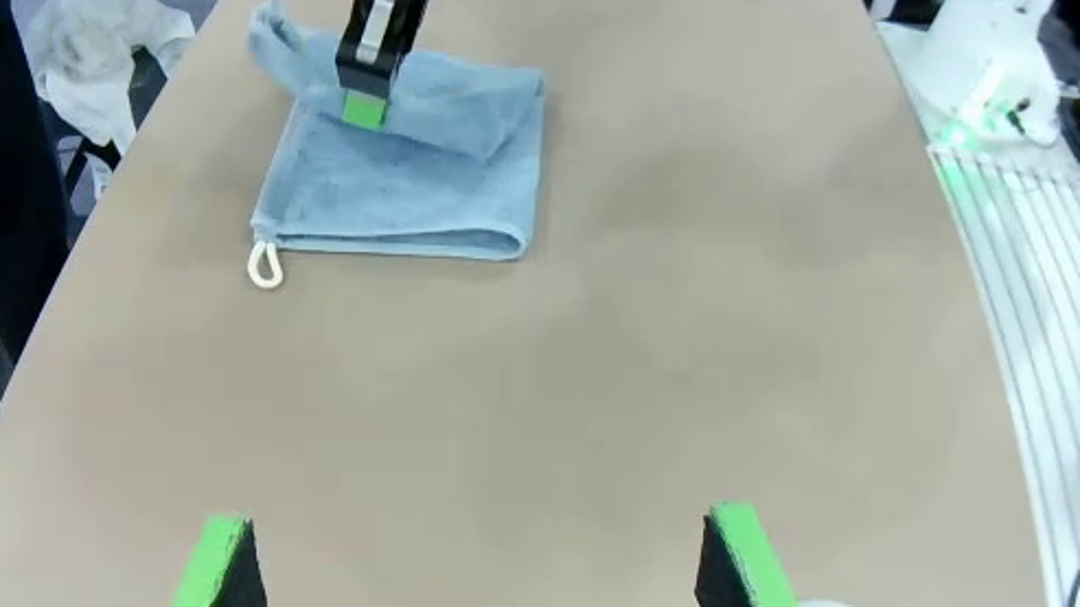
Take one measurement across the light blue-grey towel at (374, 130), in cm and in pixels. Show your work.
Physical span ~ 17.7 cm
Edges: (284, 126), (540, 139)
Span in the image = sqrt((540 - 284)**2 + (139 - 126)**2) = 256 px
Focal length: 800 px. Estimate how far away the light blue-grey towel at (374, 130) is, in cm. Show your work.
Distance from the camera = focal length * physical span / span in the image = 800 * 17.7 / 256 = 55.3 cm
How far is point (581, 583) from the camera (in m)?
0.356
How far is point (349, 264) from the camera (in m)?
0.466
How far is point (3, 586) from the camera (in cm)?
33.6
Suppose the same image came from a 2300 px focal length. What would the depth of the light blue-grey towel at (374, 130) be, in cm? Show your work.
Distance from the camera = focal length * physical span / span in the image = 2300 * 17.7 / 256 = 159.0 cm
